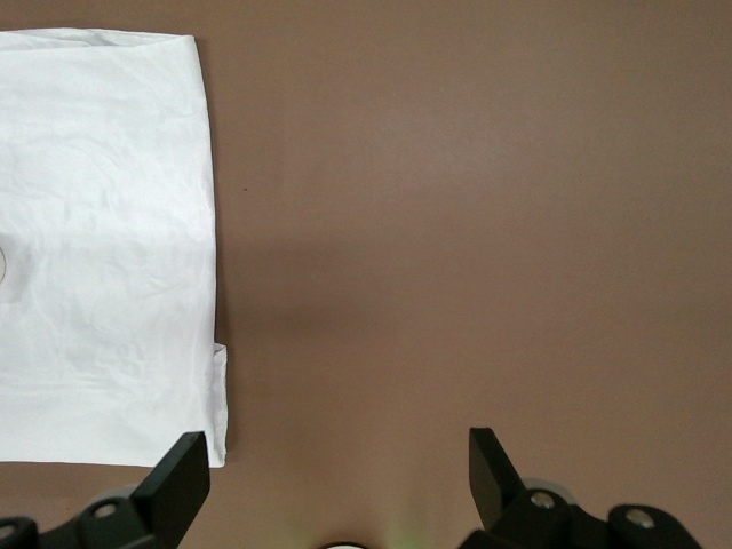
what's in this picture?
a folded white cloth lies on a plain brown surface, with two black gripper fingers poking in along the bottom edge.
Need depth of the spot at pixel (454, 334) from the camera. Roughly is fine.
63 centimeters
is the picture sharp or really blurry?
fairly sharp
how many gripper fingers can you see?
two
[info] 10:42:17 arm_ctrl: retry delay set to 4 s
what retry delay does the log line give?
4 s
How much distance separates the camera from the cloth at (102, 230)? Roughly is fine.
60 centimeters
